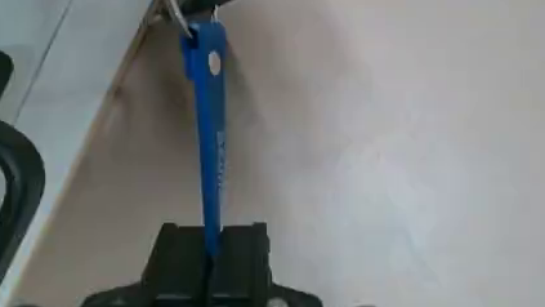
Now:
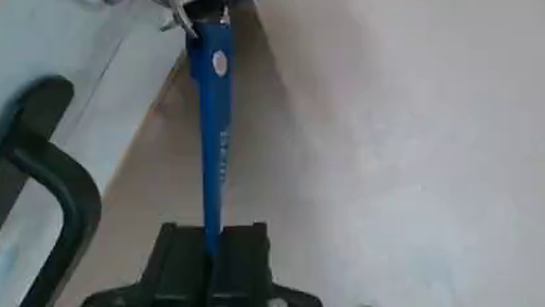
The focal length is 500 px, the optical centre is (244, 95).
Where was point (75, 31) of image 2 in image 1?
[6, 5]
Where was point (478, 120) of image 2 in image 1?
[425, 83]
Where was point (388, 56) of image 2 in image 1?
[335, 27]
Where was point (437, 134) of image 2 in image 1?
[387, 100]
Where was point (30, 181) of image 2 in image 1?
out of view
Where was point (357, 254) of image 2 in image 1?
[320, 222]
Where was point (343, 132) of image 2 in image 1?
[297, 104]
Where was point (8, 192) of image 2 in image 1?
out of view
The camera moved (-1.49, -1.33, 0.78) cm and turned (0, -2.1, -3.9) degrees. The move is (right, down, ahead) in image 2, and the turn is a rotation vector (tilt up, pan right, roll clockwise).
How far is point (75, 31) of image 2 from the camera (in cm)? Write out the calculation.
Same point in image 1: (6, 5)
Lens distortion: small
Corrected for the turn = (6, 5) rotated by (0, 2.1, 3.9) degrees = (35, -9)
Disparity in x = 35 − 75 = -40 px
Pixels from centre = 35 − 244 = -209 px
Depth = (focal length × move right − pixels from centre × move ahead) ÷ disparity = (500 × (-1.49) − (-209) × 0.78) ÷ (-40) = (-745 − (-163.02)) ÷ (-40) = -581.98 ÷ (-40) = 14.5 cm
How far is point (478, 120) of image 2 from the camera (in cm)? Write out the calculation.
Same point in image 1: (425, 83)
Lens distortion: small
Corrected for the turn = (425, 83) rotated by (0, 2.1, 3.9) degrees = (446, 96)
Disparity in x = 446 − 478 = -32 px
Pixels from centre = 446 − 244 = 202 px
Depth = (focal length × move right − pixels from centre × move ahead) ÷ disparity = (500 × (-1.49) − 202 × 0.78) ÷ (-32) = (-745 − 157.56) ÷ (-32) = -902.56 ÷ (-32) = 28.2 cm
